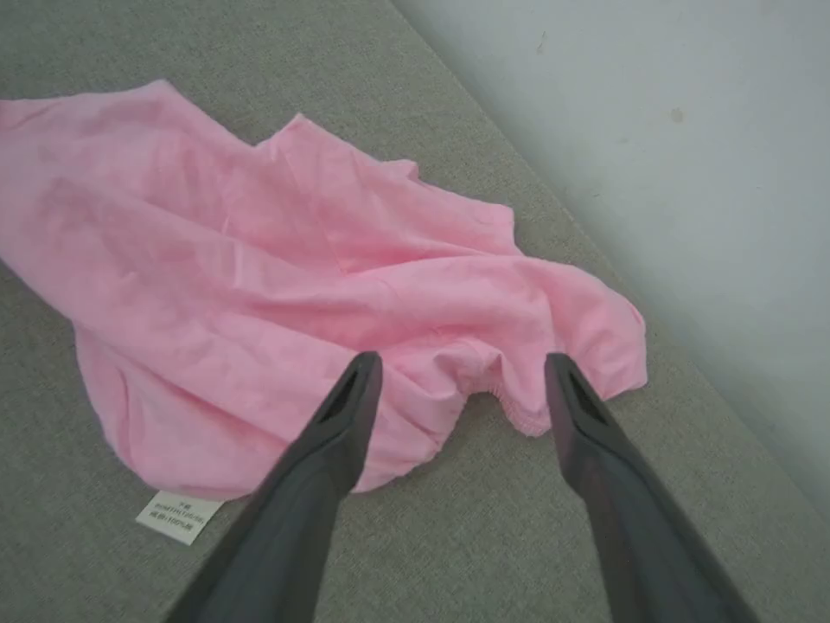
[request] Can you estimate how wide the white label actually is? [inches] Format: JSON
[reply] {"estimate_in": 0.8}
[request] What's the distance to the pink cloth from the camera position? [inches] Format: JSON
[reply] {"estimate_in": 8.4}
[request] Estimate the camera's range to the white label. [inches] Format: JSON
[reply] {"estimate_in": 7.8}
